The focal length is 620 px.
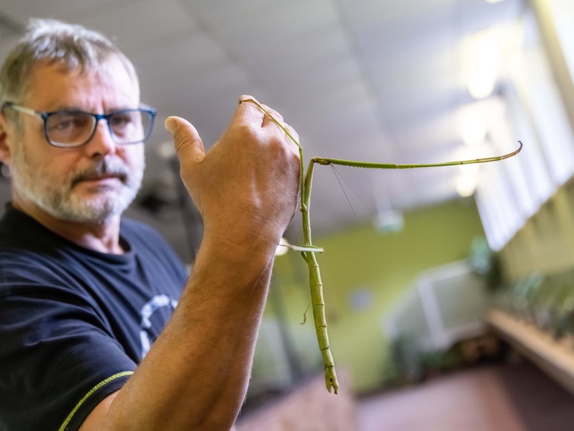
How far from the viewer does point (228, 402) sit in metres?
0.66

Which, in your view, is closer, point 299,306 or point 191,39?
point 191,39

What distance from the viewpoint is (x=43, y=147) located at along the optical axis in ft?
3.71

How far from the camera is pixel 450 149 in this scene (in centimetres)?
835

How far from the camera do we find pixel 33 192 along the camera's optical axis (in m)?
1.16

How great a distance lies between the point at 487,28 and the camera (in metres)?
4.73

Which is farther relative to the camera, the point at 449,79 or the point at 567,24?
the point at 449,79

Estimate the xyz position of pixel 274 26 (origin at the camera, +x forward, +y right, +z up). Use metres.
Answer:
(3.94, -0.08, 1.20)

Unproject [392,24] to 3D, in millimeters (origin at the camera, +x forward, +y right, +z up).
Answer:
(4297, 731, 1315)

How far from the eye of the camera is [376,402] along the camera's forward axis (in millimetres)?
10658

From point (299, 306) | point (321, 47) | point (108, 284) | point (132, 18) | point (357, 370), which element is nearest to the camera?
point (108, 284)

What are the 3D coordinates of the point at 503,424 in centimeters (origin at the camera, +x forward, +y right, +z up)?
(545, 189, -182)

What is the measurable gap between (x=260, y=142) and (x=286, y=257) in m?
9.74

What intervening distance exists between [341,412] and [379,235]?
5.95 metres

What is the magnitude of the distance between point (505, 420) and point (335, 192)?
2.63m

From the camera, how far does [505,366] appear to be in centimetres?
1006

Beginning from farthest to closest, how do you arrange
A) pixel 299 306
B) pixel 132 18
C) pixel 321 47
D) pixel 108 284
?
1. pixel 299 306
2. pixel 321 47
3. pixel 132 18
4. pixel 108 284

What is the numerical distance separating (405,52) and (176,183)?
8.88ft

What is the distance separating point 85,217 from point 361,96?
188 inches

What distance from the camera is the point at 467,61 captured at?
17.5 ft

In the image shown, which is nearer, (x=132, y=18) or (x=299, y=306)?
(x=132, y=18)

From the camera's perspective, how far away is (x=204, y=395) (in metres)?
0.65

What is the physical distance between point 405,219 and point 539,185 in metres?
6.87
